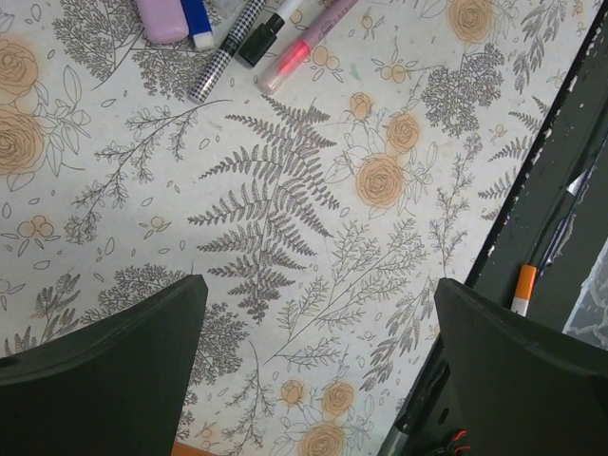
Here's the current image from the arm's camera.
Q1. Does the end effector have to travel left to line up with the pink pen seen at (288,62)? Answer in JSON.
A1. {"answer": true}

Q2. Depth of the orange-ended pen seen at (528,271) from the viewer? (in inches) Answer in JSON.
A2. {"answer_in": 14.2}

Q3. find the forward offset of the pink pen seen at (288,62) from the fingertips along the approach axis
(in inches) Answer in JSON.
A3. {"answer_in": 6.8}

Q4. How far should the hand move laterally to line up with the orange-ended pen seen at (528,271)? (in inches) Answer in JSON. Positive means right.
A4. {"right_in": 7.1}

